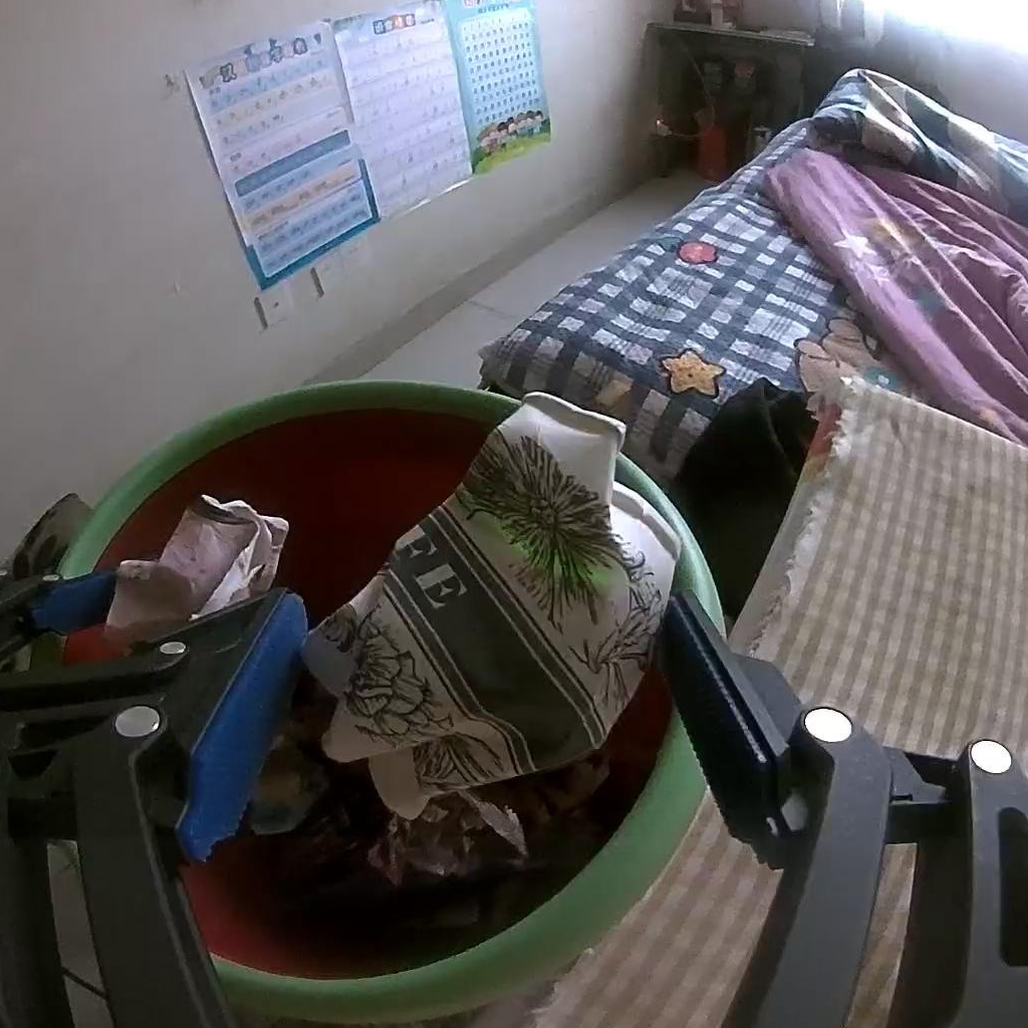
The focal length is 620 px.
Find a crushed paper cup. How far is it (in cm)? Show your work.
Pixel: (520, 603)
Opposite edges: (409, 530), (618, 719)
Span in pixels = √((618 − 409)² + (719 − 530)²) = 282 px
Actual span ≈ 5.2 cm
Distance = focal length × actual span / span in pixels = 620 × 5.2 / 282 = 11.4 cm
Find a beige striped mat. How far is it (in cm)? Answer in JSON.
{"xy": [982, 623], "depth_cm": 18.9}
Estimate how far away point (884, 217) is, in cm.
101.5
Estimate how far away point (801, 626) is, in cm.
21.0
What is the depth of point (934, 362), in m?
0.74
